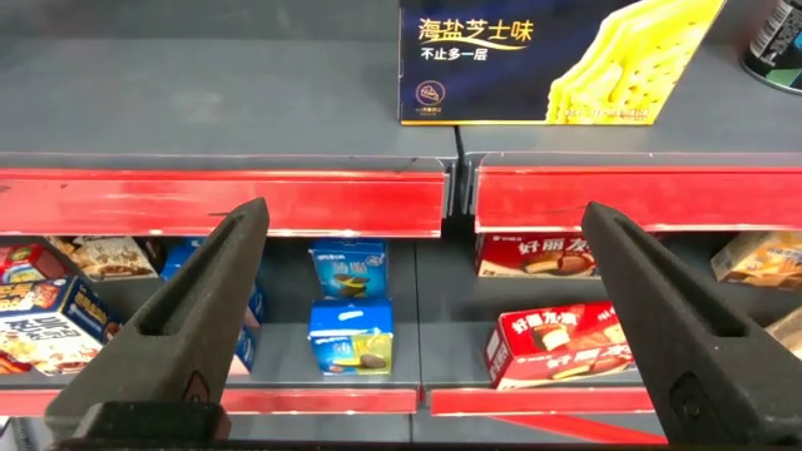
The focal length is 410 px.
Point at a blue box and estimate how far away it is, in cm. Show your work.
Pixel: (348, 336)
Edges: (308, 336), (392, 336)
Apparent size = 392 − 308 = 84 px
Real size ≈ 9.9 cm
Distance = focal length × real size ÷ apparent size = 410 × 9.9 ÷ 84 = 48.3 cm
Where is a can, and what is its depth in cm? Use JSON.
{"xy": [772, 57], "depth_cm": 27.9}
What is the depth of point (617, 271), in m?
0.106
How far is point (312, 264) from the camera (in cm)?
67.4
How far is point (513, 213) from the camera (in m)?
0.251
